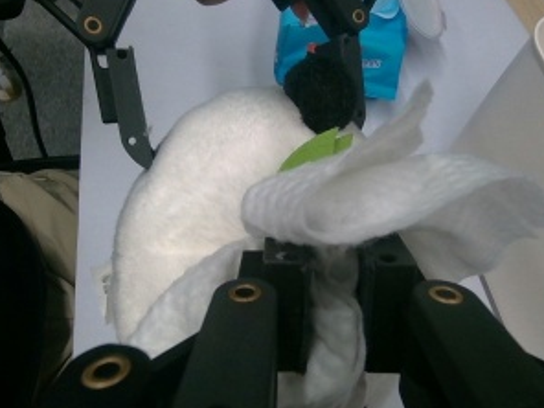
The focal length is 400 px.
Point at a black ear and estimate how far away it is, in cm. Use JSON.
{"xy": [320, 90], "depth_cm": 16.1}
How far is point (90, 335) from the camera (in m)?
0.273
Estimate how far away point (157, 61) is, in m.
0.399
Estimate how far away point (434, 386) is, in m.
0.062
